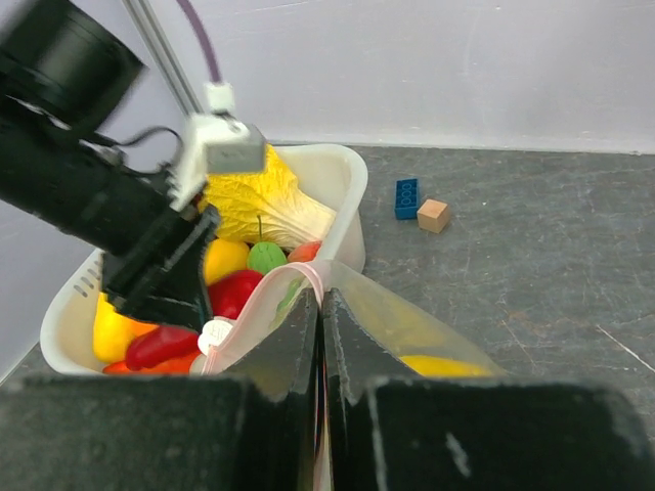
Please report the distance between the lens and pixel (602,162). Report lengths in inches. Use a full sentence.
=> Pixel (602,162) is at a depth of 23.5in.
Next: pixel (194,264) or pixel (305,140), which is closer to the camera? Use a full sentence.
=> In the depth comparison of pixel (194,264) and pixel (305,140), the closer one is pixel (194,264).
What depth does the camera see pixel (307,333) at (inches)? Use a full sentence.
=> The depth at pixel (307,333) is 4.0in.
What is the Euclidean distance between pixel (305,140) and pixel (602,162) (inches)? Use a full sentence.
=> A straight line from pixel (305,140) to pixel (602,162) would be 19.9in long.
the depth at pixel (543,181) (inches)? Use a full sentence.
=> Measured from the camera, pixel (543,181) is 23.7in away.
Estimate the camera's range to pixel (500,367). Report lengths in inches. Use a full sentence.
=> The range from the camera to pixel (500,367) is 17.2in.
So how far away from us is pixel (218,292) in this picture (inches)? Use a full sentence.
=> The depth at pixel (218,292) is 15.6in.
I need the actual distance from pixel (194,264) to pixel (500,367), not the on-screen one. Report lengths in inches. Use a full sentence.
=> The vector from pixel (194,264) to pixel (500,367) has a length of 12.3in.
